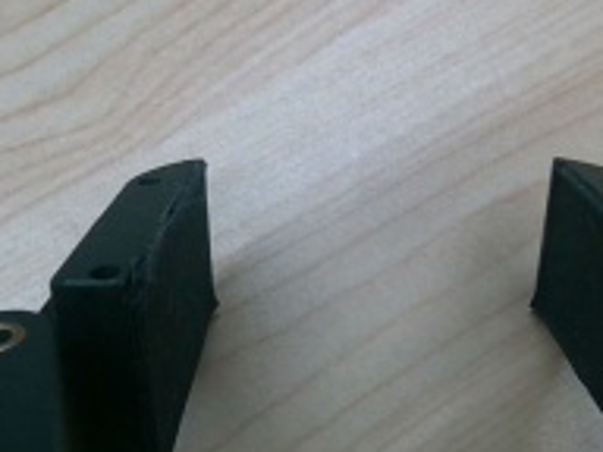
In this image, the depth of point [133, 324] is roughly seven centimetres.
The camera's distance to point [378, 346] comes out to ten centimetres.
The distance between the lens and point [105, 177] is twelve centimetres.
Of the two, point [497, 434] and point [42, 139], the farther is point [42, 139].
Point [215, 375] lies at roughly ten centimetres from the camera.
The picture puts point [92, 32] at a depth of thirteen centimetres.
